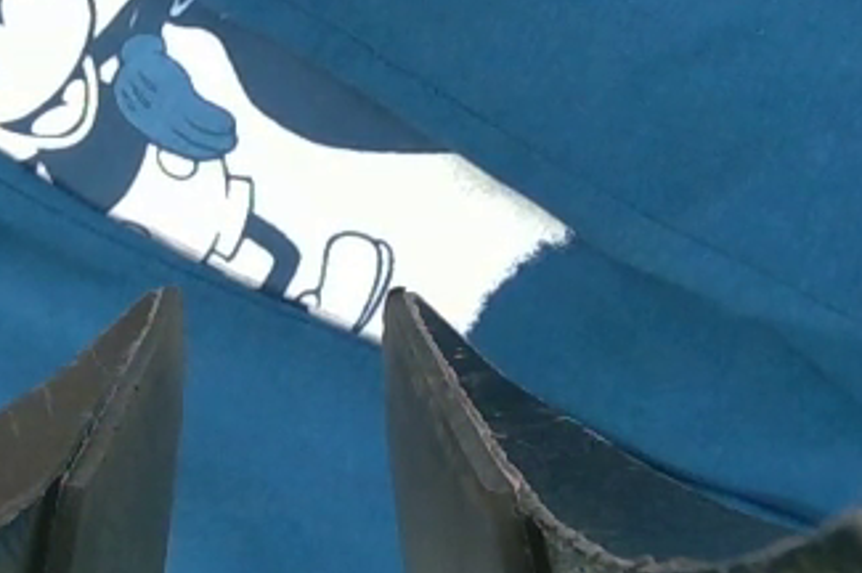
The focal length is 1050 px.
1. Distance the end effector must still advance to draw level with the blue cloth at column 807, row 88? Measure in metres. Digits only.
0.055
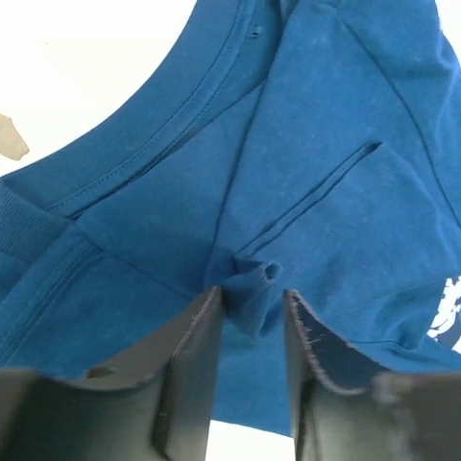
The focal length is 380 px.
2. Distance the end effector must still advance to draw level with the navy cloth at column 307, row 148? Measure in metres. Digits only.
0.082
